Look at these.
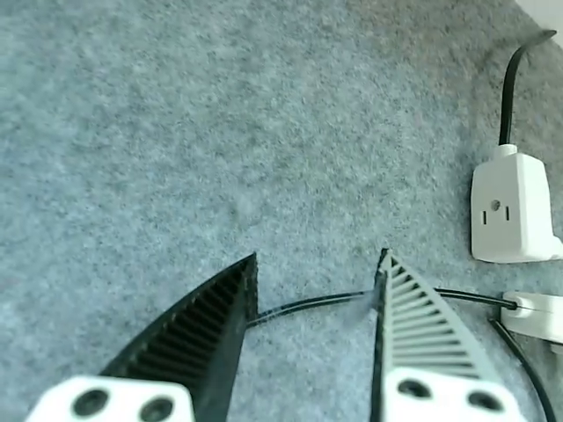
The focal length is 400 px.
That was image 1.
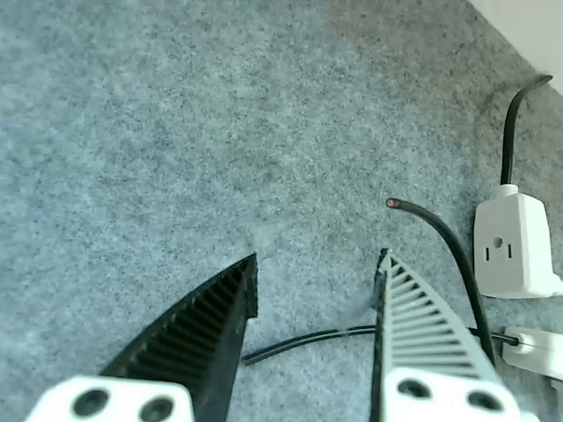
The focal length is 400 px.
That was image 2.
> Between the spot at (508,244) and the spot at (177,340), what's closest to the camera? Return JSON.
{"answer": "spot at (177,340)"}
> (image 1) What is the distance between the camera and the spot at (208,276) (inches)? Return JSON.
{"answer_in": 5.8}
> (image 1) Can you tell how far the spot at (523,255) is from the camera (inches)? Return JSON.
{"answer_in": 6.8}
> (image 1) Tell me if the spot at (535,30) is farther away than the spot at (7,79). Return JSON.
{"answer": true}
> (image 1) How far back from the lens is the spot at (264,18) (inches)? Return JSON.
{"answer_in": 7.0}
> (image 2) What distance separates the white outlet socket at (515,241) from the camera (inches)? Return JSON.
{"answer_in": 7.3}
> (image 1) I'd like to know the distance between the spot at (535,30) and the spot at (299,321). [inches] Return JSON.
{"answer_in": 9.4}
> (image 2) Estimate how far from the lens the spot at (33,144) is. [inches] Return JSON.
{"answer_in": 5.5}
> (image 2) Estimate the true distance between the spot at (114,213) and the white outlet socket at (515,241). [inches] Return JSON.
{"answer_in": 6.9}
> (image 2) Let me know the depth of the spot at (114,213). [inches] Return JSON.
{"answer_in": 5.7}
